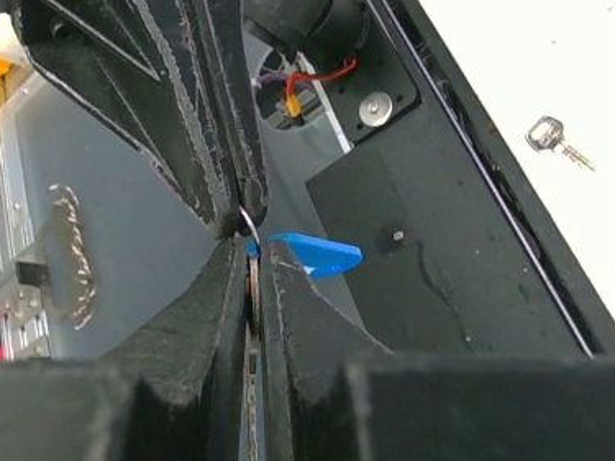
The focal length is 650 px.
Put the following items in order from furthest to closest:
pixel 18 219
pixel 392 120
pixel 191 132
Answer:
pixel 18 219
pixel 392 120
pixel 191 132

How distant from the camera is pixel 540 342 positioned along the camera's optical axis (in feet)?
1.428

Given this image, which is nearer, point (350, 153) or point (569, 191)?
point (569, 191)

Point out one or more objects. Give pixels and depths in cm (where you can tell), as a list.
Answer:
- thin silver key [255,301]
- loose silver key [551,136]: 45.1 cm

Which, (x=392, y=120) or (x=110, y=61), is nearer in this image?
(x=110, y=61)

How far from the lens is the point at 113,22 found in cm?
14.6

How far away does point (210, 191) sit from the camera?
14.0cm

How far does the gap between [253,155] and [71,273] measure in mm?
625

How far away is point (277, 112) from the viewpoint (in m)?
0.582

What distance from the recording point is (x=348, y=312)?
51.6 cm

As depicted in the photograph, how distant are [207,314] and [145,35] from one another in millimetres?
73

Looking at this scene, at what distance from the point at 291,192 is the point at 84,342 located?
29.4 centimetres

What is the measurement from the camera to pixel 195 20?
0.132 m

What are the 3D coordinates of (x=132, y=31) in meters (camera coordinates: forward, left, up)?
(0.144, 0.041, 0.046)

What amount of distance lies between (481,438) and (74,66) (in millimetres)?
156

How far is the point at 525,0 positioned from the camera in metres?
0.477

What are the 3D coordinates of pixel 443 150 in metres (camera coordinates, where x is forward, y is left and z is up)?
(0.494, -0.103, 0.062)

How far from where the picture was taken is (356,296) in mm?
514
